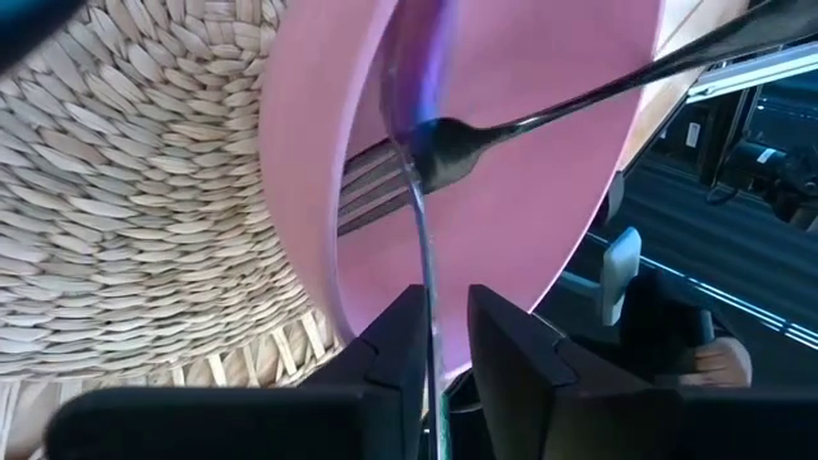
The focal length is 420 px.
<question>Is moving up or moving down in the wrist cam view what aims the gripper at the handle @ (x=27, y=32)?</question>
<answer>Up</answer>
<question>The handle @ (x=27, y=32) left of the gripper? Yes or no?</question>
<answer>Yes</answer>
